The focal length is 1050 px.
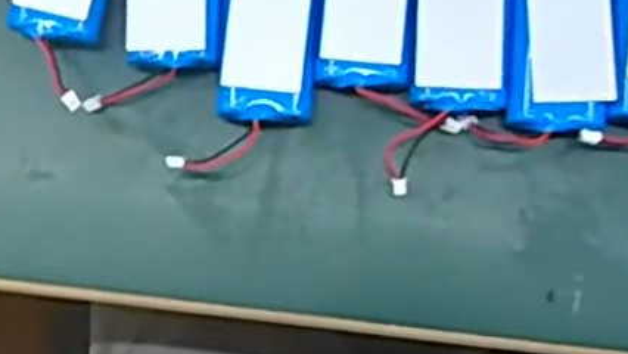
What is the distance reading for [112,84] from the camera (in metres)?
0.419

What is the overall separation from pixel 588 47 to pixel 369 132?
9.5cm

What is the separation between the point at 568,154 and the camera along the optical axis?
1.341 ft

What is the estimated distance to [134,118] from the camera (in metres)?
0.423

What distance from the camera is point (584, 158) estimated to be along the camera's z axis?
411 mm

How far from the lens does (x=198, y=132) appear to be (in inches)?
16.43

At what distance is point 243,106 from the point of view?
0.401 metres

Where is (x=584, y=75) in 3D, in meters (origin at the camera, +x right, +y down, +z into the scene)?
(0.108, -0.040, 0.421)

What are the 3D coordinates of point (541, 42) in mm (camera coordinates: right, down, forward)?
(95, -56, 440)

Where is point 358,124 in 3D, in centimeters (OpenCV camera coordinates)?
(1.8, -2.1, 41.2)

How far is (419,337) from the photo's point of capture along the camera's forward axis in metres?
0.410

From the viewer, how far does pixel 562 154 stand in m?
0.409

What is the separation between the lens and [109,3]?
0.406m
